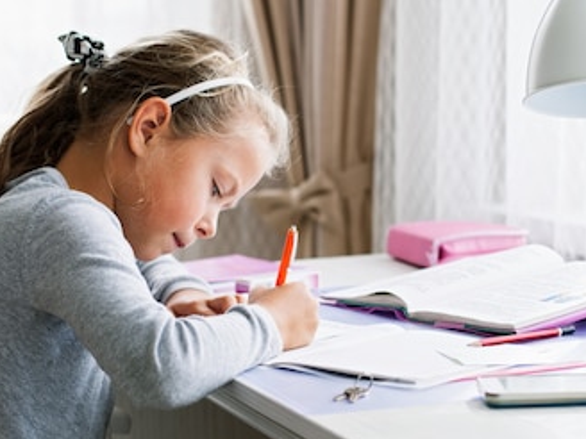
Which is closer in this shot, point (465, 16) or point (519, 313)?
point (519, 313)

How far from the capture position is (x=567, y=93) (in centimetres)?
159

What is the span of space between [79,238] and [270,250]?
1.41m

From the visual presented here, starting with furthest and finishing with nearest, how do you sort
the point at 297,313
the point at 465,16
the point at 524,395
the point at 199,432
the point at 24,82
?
the point at 24,82
the point at 465,16
the point at 199,432
the point at 297,313
the point at 524,395

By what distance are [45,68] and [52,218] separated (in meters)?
1.32

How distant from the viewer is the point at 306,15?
249cm

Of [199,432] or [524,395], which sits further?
[199,432]

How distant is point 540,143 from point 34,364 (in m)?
0.99

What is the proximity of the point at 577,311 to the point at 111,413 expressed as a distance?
1.67ft

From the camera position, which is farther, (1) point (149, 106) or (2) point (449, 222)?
(2) point (449, 222)

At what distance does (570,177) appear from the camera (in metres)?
1.91

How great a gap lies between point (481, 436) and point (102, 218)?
0.45m

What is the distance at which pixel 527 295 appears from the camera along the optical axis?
1.49m

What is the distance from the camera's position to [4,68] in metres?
2.48

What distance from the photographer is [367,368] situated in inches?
47.6

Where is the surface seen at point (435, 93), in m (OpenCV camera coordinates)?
(0.24, -0.21, 2.20)

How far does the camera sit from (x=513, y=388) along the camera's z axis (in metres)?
1.09

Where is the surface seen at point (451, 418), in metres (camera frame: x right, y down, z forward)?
(0.13, 0.16, 1.04)

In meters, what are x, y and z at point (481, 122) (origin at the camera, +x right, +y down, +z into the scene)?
(0.30, -0.15, 2.11)

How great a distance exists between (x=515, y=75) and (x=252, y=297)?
0.81 m

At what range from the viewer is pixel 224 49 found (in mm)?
1485

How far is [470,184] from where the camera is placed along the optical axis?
2.15 meters

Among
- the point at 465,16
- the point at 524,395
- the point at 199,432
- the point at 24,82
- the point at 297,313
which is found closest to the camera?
the point at 524,395
